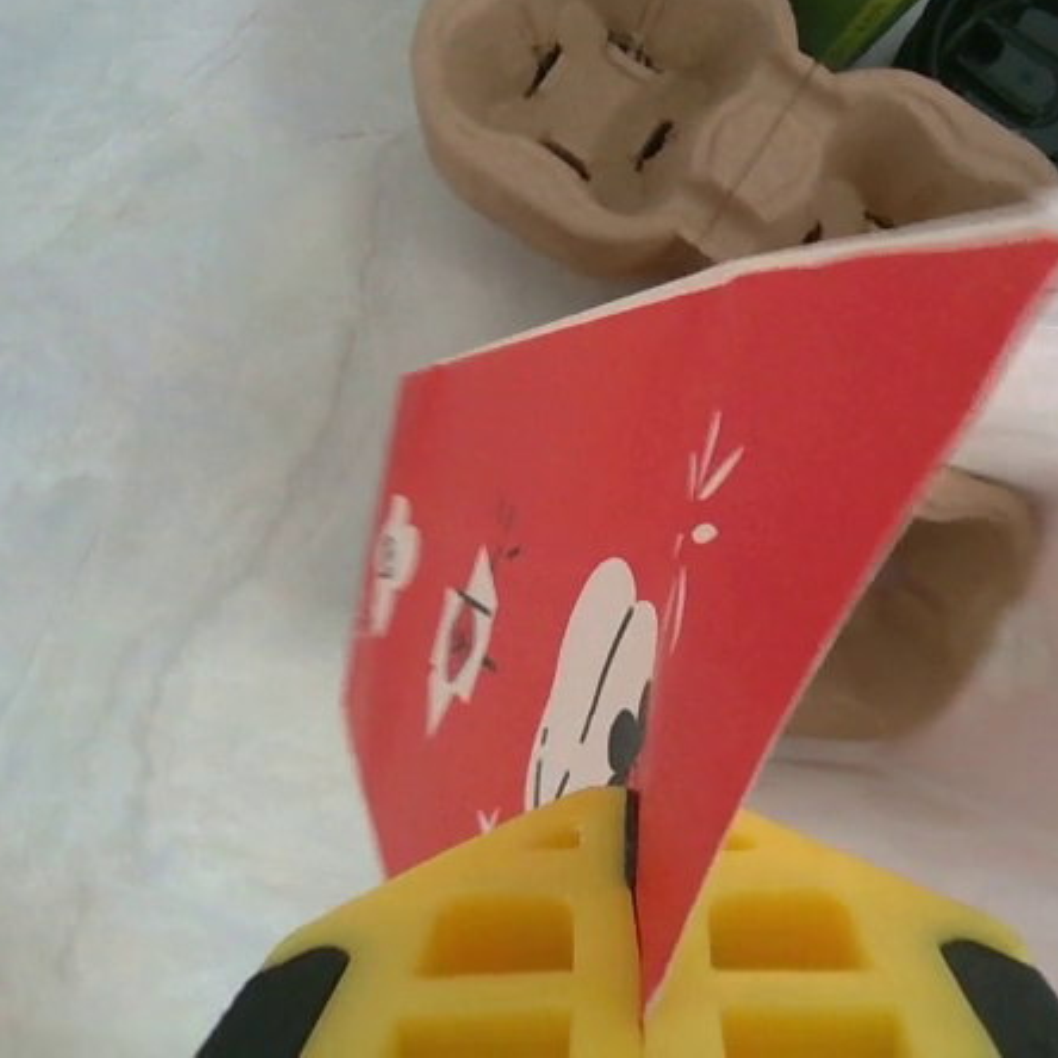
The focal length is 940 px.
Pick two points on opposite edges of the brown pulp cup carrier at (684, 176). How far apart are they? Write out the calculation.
Real span: about 9.4 cm
Edge pixels: (616, 276), (792, 21)
Span in the image = sqrt((792 - 616)^2 + (276 - 21)^2) = 310 px
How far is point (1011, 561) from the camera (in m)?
0.295
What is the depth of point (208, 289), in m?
0.349
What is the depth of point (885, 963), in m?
0.061
